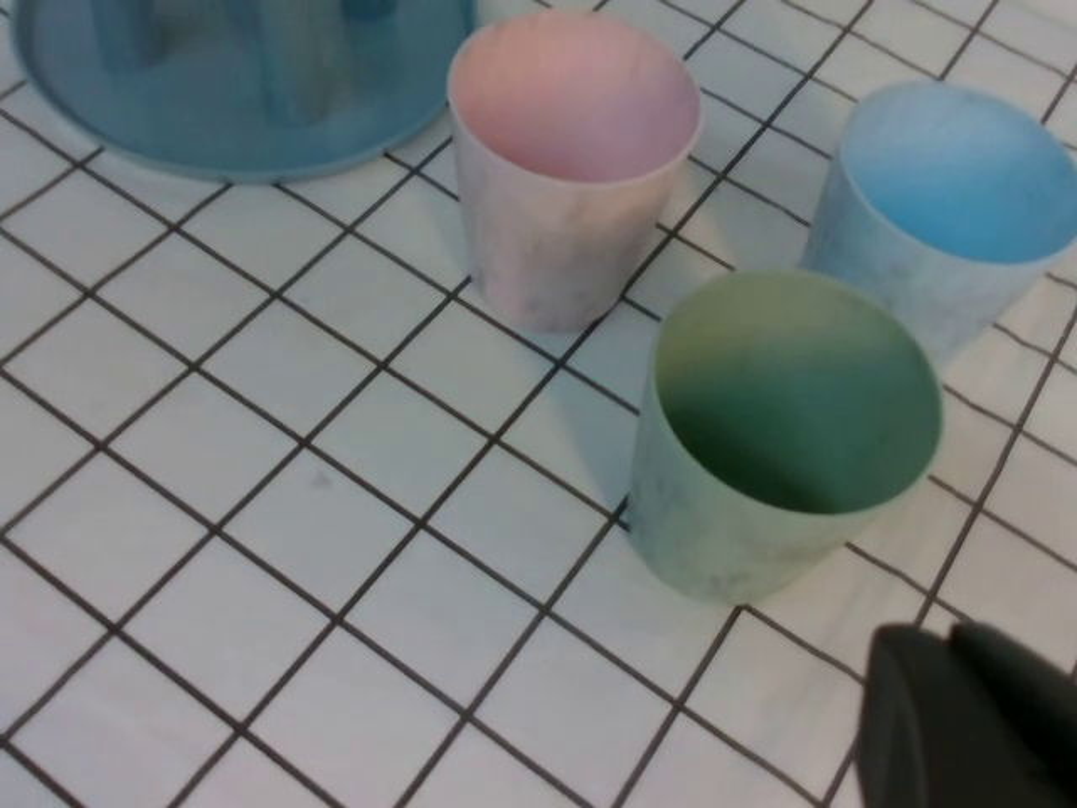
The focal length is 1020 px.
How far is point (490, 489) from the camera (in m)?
0.330
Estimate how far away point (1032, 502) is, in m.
0.351
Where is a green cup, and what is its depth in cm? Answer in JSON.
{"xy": [783, 435], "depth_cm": 32.2}
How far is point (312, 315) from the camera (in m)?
0.359
